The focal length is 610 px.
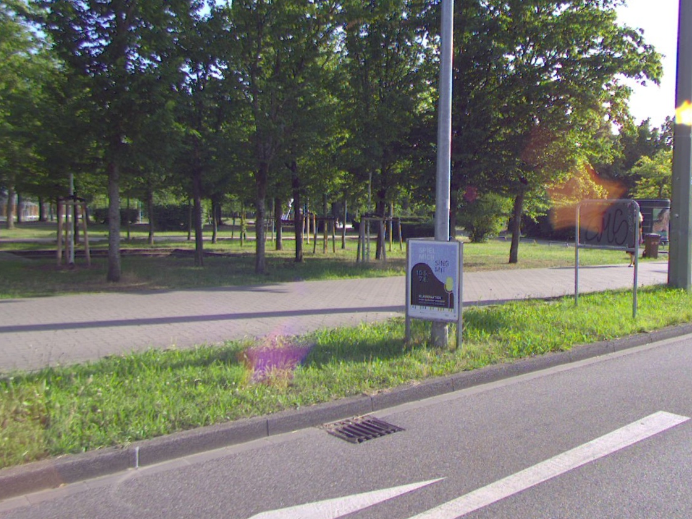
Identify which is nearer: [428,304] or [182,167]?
[428,304]

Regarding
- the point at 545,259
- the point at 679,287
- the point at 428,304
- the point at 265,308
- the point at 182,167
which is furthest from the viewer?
the point at 545,259

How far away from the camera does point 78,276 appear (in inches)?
477

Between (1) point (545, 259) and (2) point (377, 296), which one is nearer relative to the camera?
(2) point (377, 296)

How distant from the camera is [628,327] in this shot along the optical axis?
8.14m

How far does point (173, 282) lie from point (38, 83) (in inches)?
239

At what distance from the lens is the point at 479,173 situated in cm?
1621

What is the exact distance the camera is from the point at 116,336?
668 cm

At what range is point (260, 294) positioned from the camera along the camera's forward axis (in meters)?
9.88

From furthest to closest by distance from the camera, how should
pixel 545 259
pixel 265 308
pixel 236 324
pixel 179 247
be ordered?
pixel 179 247 > pixel 545 259 > pixel 265 308 > pixel 236 324

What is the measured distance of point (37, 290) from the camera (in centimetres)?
982

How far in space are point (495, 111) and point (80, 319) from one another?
45.4ft

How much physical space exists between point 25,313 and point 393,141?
37.7 feet

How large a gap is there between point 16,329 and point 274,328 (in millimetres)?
2751

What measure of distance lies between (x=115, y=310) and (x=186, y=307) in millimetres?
889

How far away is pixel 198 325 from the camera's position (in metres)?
7.39

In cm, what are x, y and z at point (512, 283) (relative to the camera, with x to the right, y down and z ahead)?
(343, 47, 1242)

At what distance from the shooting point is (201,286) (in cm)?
1046

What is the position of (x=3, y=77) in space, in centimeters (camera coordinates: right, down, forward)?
(-1157, -595, 2129)

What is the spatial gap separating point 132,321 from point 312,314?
88.9 inches

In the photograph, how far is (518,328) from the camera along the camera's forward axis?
25.6ft

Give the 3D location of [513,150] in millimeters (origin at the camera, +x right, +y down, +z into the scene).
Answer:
(4365, -2722, 15607)

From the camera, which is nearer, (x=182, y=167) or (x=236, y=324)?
(x=236, y=324)
